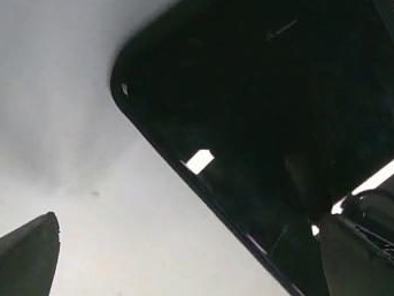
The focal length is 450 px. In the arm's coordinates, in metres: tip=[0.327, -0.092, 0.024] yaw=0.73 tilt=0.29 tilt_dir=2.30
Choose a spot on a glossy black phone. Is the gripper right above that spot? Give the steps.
Glossy black phone: at (303, 99)
Spot straight below the gripper: (186, 198)
Gap right in the image: about 0.035 m
Gap up in the image: about 0.041 m
Image right, in the arm's axes = (cos(yaw), sin(yaw)) = (cos(0.73), sin(0.73)) = (0.745, 0.667)
Image up, in the arm's axes = (-sin(yaw), cos(yaw)) = (-0.667, 0.745)
Move = gap right * image right + gap up * image up = 0.035 * (0.745, 0.667) + 0.041 * (-0.667, 0.745) = (-0.001, 0.054) m
Goal = tip + move = (0.327, -0.092) + (-0.001, 0.054) = (0.326, -0.038) m
Length of the move = sqrt((-0.001)^2 + 0.054^2) = 0.054 m
Lined up (within 0.02 m)? 0.054 >= 0.02, so no
